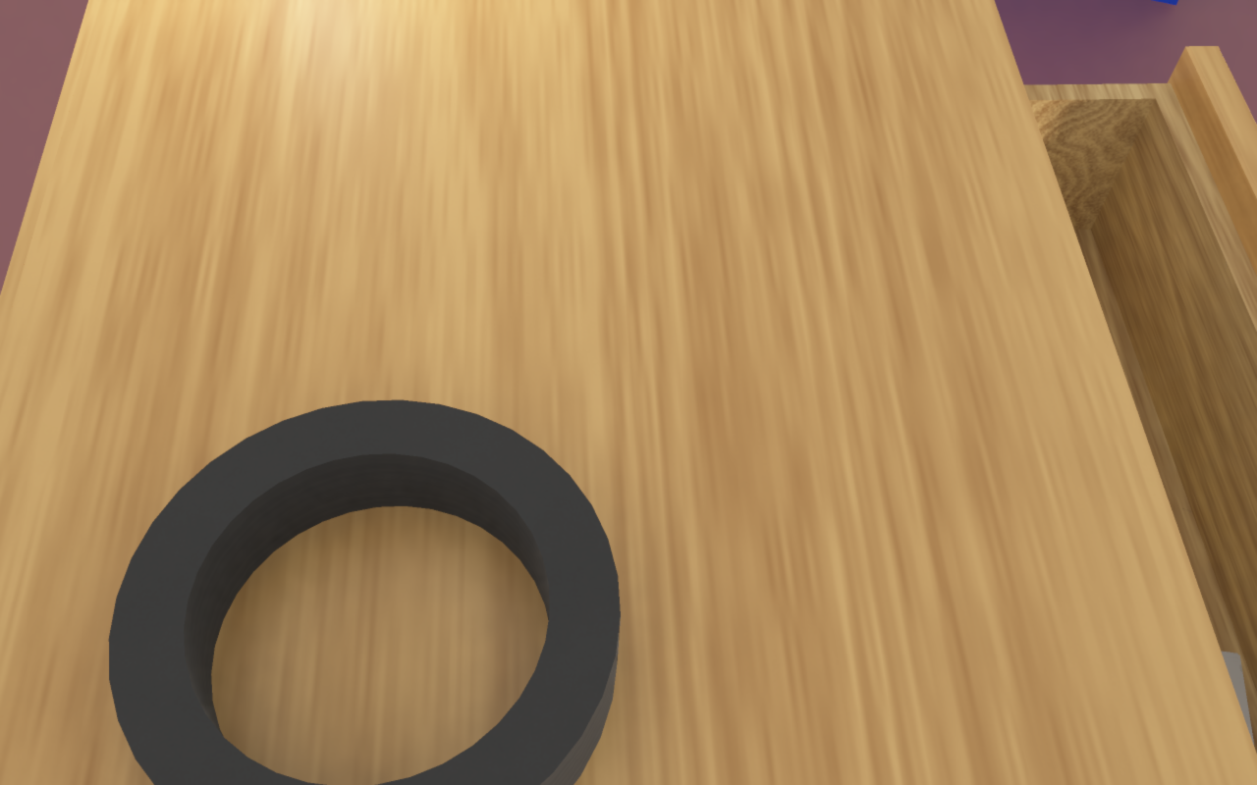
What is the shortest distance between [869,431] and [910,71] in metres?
0.143

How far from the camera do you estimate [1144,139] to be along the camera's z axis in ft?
1.504

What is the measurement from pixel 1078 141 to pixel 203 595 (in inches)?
13.85

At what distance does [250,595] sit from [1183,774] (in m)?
0.213

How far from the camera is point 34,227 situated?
1.155ft

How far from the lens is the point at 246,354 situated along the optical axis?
329 mm

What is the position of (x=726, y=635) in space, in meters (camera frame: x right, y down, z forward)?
(0.023, 0.056, 0.288)

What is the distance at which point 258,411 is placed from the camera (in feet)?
1.047

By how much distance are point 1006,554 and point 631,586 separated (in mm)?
91

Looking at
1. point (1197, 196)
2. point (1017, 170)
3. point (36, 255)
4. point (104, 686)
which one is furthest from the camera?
point (1197, 196)

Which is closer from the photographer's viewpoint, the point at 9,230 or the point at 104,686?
the point at 104,686

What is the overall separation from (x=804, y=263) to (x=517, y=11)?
5.43 inches

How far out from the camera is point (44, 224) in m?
0.353

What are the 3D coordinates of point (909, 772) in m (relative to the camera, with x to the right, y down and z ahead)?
(0.061, 0.083, 0.271)

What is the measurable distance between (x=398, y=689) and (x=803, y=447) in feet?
0.382

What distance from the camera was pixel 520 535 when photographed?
285 mm

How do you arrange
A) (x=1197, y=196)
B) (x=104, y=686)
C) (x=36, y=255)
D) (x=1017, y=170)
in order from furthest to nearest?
(x=1197, y=196) > (x=1017, y=170) > (x=36, y=255) > (x=104, y=686)

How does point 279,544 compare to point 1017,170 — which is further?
point 1017,170

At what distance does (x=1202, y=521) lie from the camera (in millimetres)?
424

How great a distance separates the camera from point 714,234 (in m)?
0.359

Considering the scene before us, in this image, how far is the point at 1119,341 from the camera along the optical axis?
1.552ft

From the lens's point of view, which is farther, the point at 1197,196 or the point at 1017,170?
the point at 1197,196

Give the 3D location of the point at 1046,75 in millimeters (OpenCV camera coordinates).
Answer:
(682, -519, 2040)
